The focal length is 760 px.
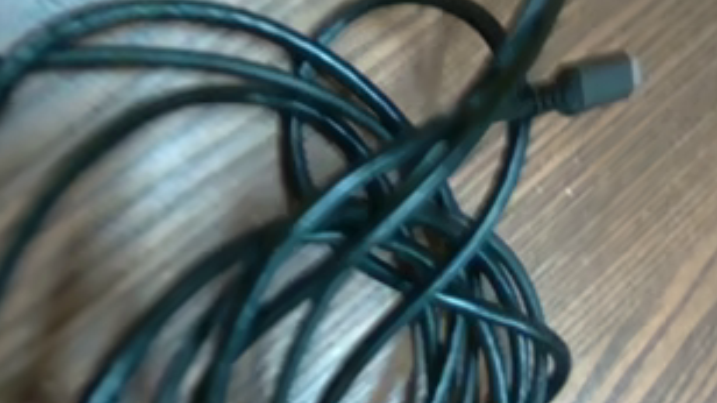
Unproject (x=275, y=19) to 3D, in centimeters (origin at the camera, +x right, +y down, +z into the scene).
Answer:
(-1.9, -4.2, 17.8)

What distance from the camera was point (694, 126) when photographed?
232 millimetres

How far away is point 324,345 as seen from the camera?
0.191 meters

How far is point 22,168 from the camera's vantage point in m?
0.161

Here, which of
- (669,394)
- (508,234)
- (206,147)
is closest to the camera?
(206,147)

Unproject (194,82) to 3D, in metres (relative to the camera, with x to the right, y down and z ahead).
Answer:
(-0.037, -0.027, 0.172)

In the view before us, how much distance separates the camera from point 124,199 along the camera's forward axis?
169mm

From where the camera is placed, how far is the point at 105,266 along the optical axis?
169 millimetres

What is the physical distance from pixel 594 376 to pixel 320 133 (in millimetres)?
114

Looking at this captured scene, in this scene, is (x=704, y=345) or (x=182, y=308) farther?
(x=704, y=345)

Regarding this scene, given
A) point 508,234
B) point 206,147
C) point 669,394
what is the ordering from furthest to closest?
point 669,394
point 508,234
point 206,147

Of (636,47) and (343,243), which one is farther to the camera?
(636,47)

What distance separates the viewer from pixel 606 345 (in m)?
0.227

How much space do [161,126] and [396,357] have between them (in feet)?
0.276

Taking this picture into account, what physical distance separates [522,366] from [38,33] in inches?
5.65

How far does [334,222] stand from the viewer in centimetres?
17.9

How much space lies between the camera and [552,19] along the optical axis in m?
0.205

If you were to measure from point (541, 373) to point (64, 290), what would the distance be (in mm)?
125

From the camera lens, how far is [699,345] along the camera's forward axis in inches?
9.51

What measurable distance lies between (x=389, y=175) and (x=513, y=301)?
50 millimetres

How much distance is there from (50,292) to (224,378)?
4.3 cm

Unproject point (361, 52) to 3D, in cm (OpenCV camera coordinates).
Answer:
(0.1, -3.7, 18.8)
